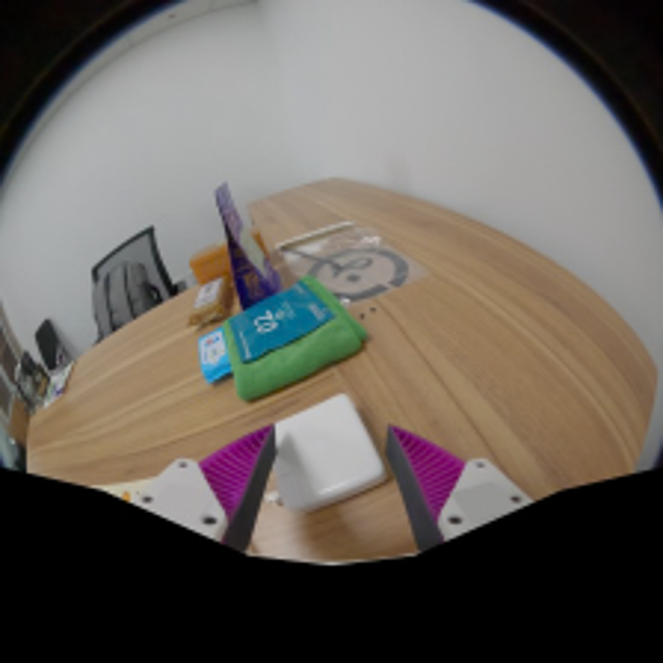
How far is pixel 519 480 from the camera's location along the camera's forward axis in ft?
0.46

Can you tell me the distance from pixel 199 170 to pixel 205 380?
1418 millimetres

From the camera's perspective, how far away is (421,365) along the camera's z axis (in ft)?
0.84

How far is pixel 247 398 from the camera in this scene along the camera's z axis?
25.8 centimetres

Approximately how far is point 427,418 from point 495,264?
307mm

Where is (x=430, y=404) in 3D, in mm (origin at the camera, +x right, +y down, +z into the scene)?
(91, 68, 221)

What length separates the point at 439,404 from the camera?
0.718 ft

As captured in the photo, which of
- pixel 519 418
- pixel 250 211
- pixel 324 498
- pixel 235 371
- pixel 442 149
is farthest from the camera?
pixel 250 211

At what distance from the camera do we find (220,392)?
28.2 cm

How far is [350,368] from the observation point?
273 millimetres

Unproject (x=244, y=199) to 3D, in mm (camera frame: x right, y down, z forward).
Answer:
(-530, -790, 1360)

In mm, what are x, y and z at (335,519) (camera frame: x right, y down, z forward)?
(3, 146, 161)

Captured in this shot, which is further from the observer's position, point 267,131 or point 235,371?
point 267,131

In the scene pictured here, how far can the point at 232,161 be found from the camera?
3.893ft

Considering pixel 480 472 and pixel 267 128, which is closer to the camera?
pixel 480 472

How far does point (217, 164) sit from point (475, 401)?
5.273 feet

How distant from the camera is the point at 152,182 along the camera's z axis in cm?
101.5

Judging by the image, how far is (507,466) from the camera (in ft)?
0.51

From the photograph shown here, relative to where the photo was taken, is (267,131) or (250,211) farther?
(267,131)

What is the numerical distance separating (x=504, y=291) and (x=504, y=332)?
3.54 inches

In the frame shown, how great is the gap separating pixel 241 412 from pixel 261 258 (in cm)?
24.6

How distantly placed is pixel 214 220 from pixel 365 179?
3.081 ft

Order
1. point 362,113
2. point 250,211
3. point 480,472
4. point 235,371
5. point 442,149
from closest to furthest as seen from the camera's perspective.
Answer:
point 480,472, point 235,371, point 442,149, point 362,113, point 250,211
